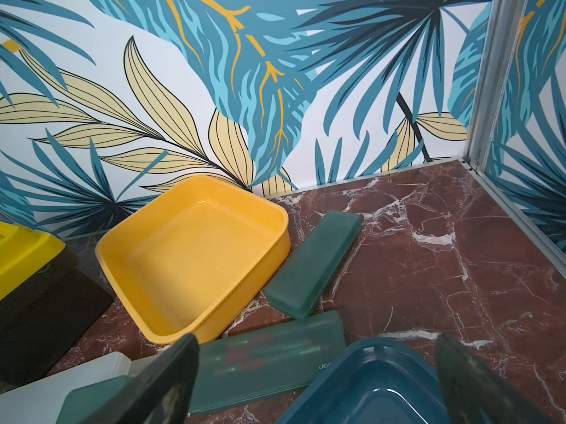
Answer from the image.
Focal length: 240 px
fingertip-to-blue tray located at column 367, row 345 lateral offset (cm; count left as positive): -5.1
TCP to the blue tray located at column 367, row 345 along tool axis (cm): 9.3
